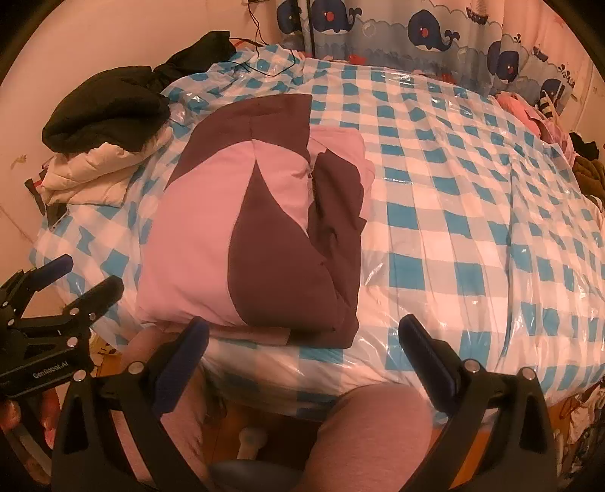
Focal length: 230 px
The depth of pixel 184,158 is 29 cm.
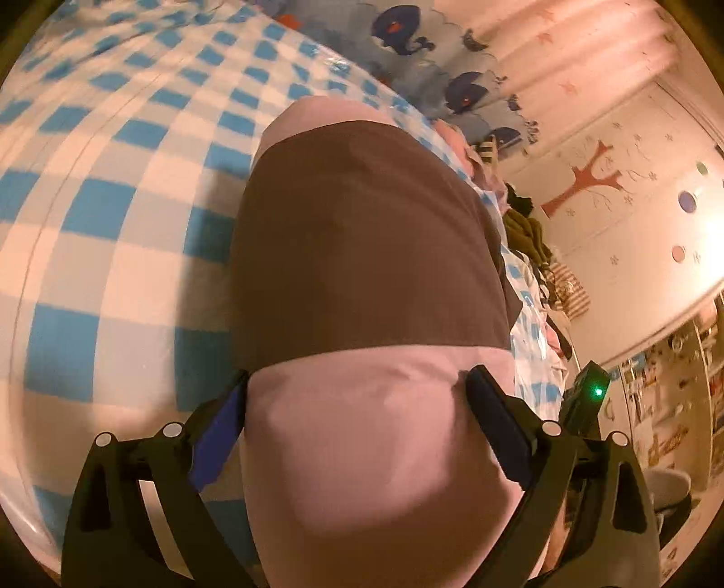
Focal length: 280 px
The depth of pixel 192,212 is 20 cm.
